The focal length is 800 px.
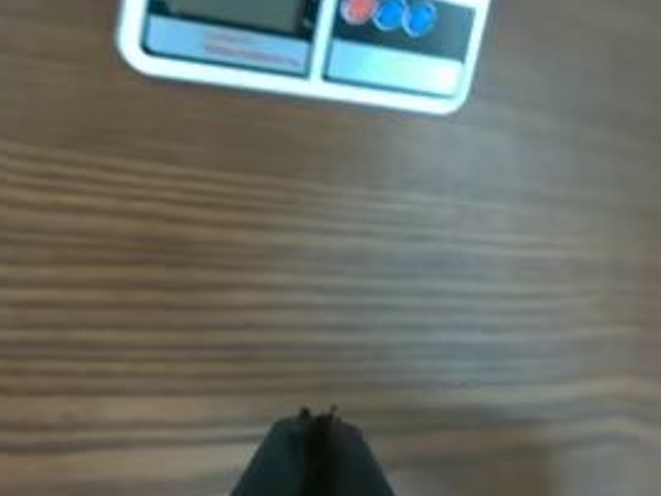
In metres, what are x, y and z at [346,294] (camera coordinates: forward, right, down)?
(0.360, 0.007, 0.020)

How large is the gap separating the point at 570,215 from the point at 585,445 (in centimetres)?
13.7

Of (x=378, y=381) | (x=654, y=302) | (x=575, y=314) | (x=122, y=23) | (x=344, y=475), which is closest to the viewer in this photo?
(x=344, y=475)

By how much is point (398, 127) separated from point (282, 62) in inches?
2.86

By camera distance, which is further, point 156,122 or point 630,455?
point 630,455

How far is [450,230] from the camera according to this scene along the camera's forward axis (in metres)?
0.378

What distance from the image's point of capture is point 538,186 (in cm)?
39.9

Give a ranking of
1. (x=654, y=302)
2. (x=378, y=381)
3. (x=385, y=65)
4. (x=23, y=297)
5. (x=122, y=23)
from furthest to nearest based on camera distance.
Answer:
1. (x=654, y=302)
2. (x=378, y=381)
3. (x=385, y=65)
4. (x=23, y=297)
5. (x=122, y=23)

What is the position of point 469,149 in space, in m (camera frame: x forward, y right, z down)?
(0.373, 0.065, -0.047)

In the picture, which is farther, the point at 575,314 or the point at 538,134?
the point at 575,314

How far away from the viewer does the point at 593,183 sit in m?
0.417

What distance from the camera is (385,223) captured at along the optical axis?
360 millimetres

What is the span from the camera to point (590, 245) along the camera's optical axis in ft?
1.399

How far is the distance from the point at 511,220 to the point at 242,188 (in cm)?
14.4

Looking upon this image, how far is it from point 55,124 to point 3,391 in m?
0.100

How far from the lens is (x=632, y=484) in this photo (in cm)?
49.0

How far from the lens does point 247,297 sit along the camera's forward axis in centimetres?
33.7

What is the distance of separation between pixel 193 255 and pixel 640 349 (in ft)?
0.911

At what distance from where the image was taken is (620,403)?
0.467 metres

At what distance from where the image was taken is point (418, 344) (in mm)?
386

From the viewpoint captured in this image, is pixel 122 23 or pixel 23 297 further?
pixel 23 297

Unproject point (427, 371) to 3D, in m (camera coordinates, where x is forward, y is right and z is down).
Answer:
(0.393, 0.047, 0.058)

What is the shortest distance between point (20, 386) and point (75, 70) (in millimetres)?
118
